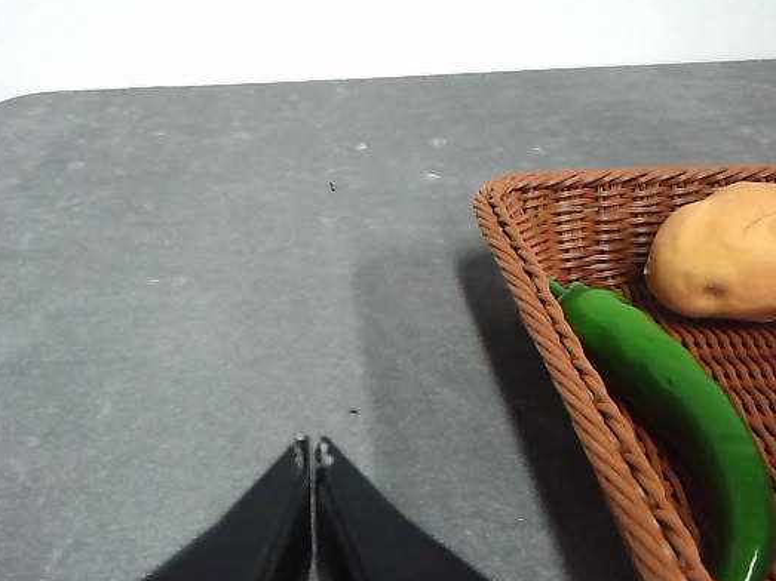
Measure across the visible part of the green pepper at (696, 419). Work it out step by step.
Actual size ≈ 3.0 cm
Opposite edges: (659, 441), (730, 400)
Apparent size = √((730 - 659)² + (441 - 400)²) = 82 px
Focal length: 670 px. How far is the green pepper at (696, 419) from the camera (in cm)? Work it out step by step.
Depth = focal length × actual size / apparent size = 670 × 3.0 / 82 = 24.5 cm
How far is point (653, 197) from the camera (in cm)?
35.9
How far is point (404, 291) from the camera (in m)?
0.39
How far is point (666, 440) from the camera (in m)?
0.26
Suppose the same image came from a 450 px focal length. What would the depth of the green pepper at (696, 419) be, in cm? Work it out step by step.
Depth = focal length × actual size / apparent size = 450 × 3.0 / 82 = 16.5 cm
